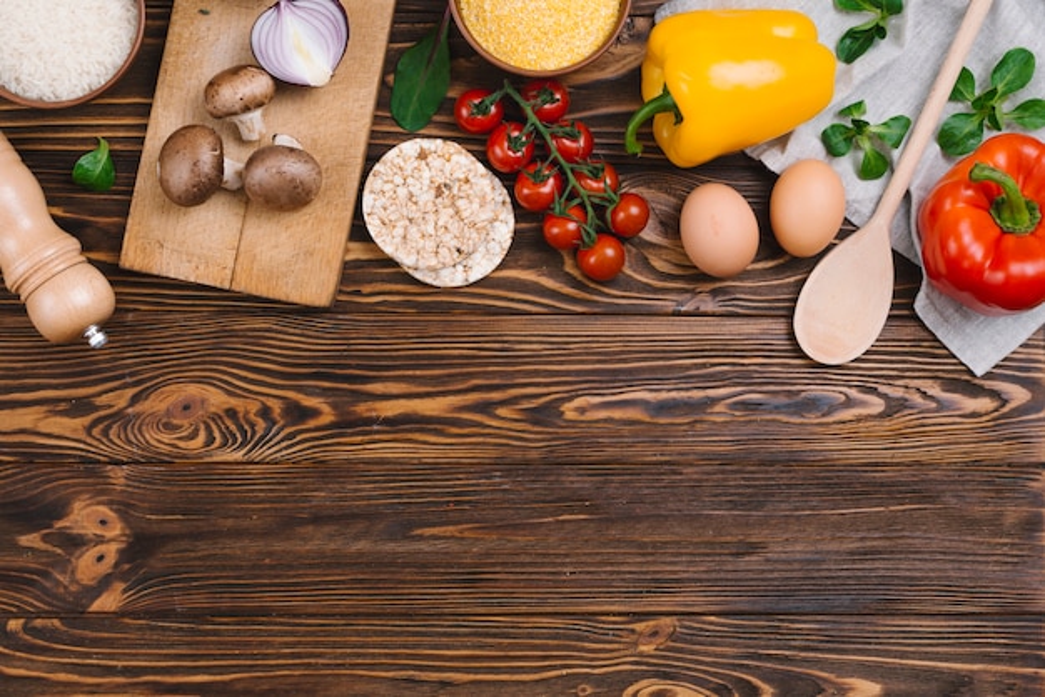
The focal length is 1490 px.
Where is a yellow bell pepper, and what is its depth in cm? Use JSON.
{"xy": [730, 82], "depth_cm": 81.8}
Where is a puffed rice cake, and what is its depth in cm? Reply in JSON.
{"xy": [438, 212], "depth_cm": 84.6}
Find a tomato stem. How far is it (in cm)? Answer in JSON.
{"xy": [563, 165], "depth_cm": 82.5}
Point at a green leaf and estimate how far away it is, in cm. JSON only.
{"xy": [423, 79], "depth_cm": 85.8}
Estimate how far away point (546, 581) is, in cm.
86.7
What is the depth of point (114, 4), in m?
0.823
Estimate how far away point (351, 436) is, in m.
0.867
